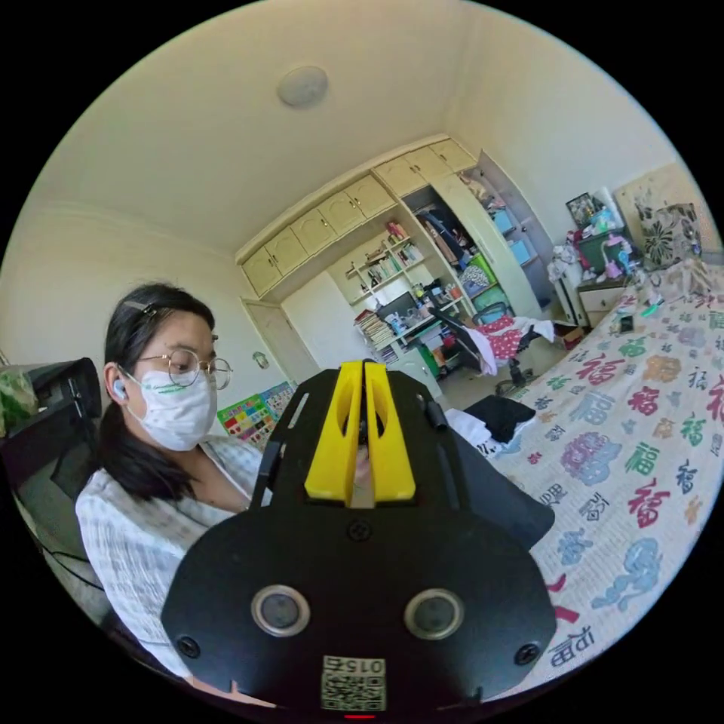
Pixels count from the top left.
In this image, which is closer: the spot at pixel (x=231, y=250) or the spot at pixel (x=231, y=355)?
the spot at pixel (x=231, y=355)
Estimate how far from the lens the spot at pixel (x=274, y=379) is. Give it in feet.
6.7 ft
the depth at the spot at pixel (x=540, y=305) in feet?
7.2 ft
